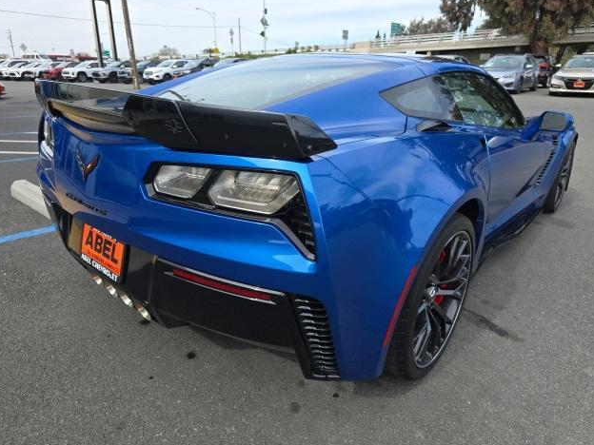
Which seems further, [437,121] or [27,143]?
[27,143]

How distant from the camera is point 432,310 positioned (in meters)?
2.07

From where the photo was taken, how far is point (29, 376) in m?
1.98

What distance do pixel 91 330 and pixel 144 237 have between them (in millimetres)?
1013

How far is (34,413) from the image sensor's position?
5.84 feet

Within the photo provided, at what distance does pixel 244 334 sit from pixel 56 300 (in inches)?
60.6

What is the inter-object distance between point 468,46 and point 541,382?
51.2 metres

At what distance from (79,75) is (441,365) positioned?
3274 centimetres

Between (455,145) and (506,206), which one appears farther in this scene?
(506,206)

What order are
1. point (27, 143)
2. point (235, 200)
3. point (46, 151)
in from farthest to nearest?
point (27, 143) → point (46, 151) → point (235, 200)

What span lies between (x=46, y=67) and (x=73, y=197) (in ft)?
117

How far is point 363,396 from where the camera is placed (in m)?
1.93

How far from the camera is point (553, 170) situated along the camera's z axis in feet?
12.2

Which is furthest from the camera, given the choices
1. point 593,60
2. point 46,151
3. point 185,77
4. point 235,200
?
point 593,60

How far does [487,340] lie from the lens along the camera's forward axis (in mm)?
2329

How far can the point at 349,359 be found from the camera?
5.28 ft

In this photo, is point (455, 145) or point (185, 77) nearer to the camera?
point (455, 145)

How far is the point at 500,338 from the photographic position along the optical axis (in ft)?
7.73

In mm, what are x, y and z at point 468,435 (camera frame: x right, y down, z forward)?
(659, 820, 1738)

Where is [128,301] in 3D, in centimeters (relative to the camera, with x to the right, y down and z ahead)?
(-72, 34, 195)

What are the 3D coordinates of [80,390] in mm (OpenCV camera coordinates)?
(-914, 709, 1907)

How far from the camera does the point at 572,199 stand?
488 cm

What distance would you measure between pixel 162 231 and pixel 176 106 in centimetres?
43
